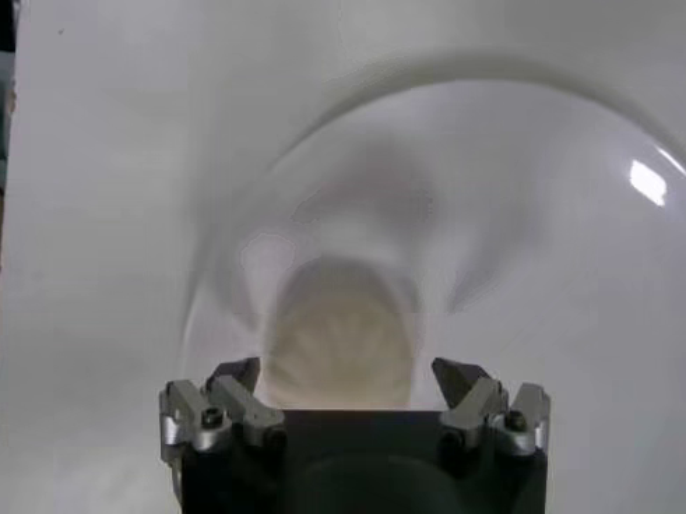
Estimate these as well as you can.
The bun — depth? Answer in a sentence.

Relative to the camera, the bun sits at a depth of 259 millimetres.

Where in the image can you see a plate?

(602, 250)

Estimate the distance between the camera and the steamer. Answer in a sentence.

I can't tell, because I don't see any steamer.

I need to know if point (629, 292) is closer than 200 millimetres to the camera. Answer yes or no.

No.

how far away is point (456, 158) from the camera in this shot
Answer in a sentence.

From where the picture was taken, point (456, 158) is about 253 millimetres away.

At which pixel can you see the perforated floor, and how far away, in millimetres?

This image doesn't seem to have a perforated floor in it.

